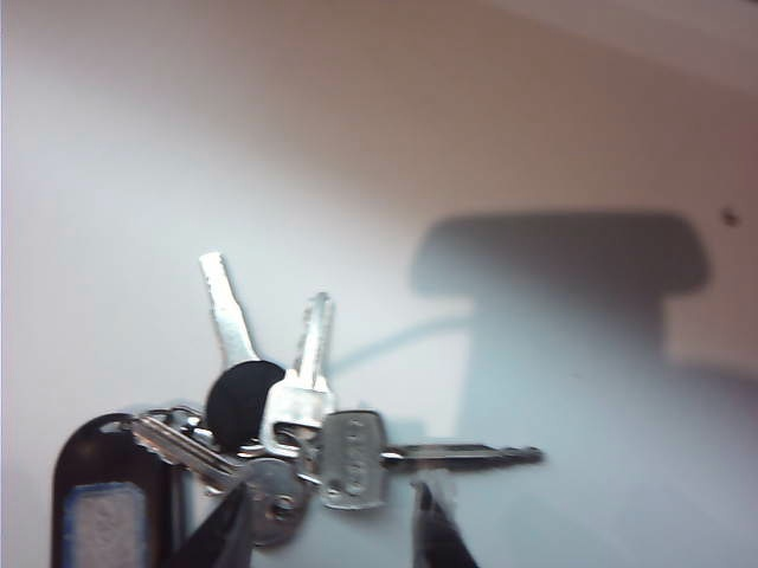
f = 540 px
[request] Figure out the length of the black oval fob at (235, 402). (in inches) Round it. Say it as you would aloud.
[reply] one inch
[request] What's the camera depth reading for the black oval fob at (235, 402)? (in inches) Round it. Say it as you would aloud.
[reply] six inches
